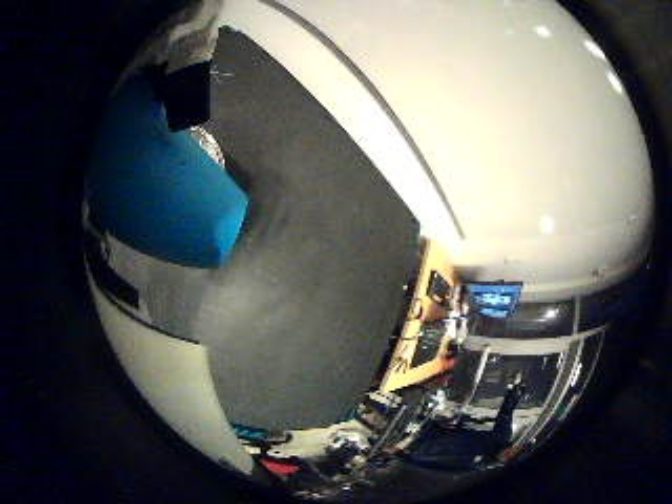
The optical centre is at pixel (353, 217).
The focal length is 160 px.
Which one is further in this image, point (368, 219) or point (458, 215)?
point (458, 215)

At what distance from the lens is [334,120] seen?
46.9 centimetres

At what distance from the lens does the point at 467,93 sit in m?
0.28

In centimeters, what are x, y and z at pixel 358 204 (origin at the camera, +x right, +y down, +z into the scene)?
(-2.1, -2.8, 47.0)

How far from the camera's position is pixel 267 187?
0.31 metres

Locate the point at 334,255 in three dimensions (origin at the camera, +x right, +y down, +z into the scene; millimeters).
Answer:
(-75, 101, 387)

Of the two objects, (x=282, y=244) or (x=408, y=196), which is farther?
(x=408, y=196)

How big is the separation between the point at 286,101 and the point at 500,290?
1409 millimetres

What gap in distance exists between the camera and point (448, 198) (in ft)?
1.90

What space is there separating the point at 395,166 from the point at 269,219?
0.45 m

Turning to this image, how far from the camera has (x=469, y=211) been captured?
57.9 centimetres

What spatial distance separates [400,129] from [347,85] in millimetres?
206

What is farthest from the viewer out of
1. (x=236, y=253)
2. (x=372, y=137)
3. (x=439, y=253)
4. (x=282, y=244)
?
(x=439, y=253)

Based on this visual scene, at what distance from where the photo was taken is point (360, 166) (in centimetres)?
50.5

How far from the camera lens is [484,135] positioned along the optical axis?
0.34 m

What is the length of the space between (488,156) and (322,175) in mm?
475

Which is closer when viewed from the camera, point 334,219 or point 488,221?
point 334,219

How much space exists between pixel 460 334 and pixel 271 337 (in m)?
1.55

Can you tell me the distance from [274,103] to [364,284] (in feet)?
1.83

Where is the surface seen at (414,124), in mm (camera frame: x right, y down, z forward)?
(140, -254, 409)

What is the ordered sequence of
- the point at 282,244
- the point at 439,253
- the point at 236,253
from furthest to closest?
1. the point at 439,253
2. the point at 282,244
3. the point at 236,253

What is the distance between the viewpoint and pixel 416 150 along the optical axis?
0.49 meters

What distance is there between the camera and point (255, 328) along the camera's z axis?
22.7 cm
